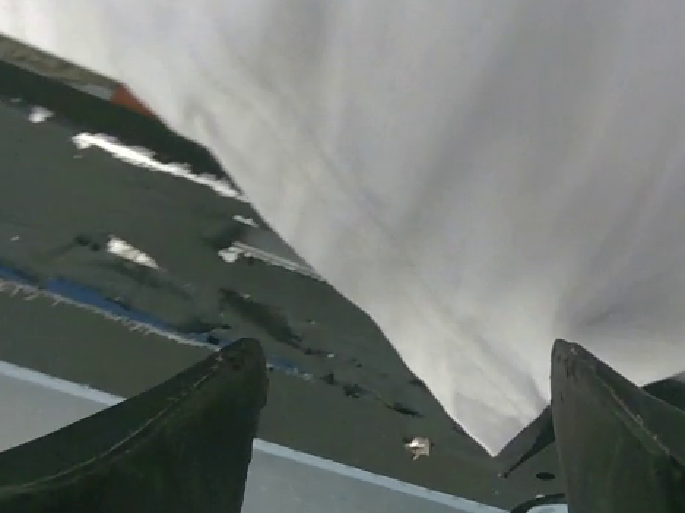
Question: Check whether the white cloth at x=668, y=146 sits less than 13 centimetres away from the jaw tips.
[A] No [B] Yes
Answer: B

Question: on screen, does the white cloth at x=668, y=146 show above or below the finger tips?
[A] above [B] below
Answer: A

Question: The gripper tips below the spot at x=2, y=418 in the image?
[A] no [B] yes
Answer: A

